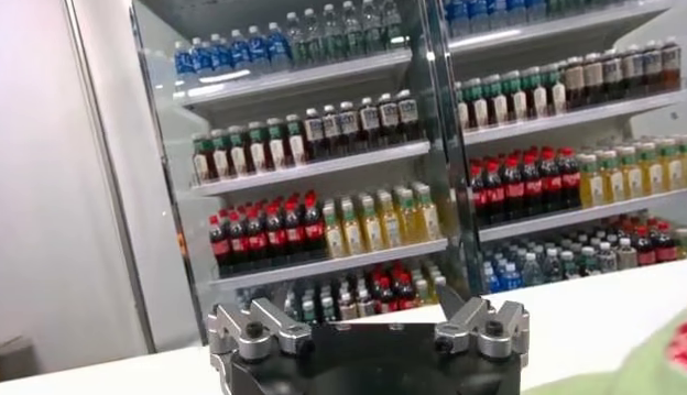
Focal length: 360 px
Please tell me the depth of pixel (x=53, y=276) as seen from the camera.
Pixel (x=53, y=276) sits 2.00 meters from the camera.

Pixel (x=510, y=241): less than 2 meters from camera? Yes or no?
Yes

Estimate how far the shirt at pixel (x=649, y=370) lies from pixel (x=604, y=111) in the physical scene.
The real-world distance between pixel (x=604, y=111) and the shirt at pixel (x=649, y=370) is approximately 1.22 meters.

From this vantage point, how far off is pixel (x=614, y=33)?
The camera sees pixel (x=614, y=33) at a depth of 1.54 meters.

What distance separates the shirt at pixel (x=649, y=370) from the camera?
By my estimate, the shirt at pixel (x=649, y=370) is 0.39 meters from the camera.

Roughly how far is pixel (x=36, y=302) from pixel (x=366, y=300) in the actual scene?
The actual distance between pixel (x=36, y=302) and pixel (x=366, y=300) is close to 1.95 meters.

